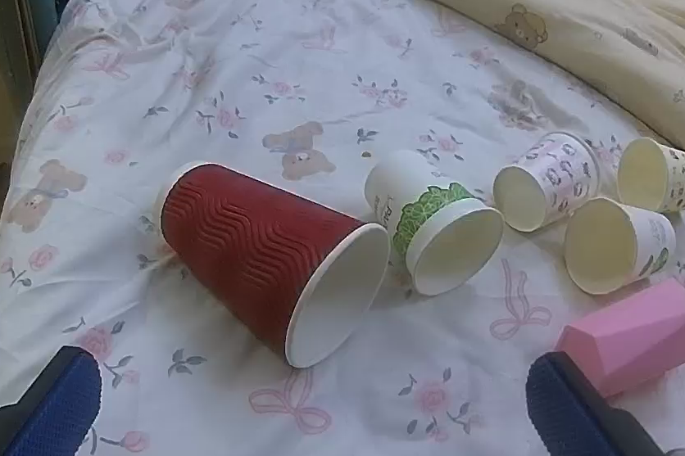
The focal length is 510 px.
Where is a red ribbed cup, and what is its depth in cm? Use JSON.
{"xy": [256, 243], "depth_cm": 25.2}
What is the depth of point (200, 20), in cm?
50.7
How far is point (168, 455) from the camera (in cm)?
22.3
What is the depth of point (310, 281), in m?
0.229
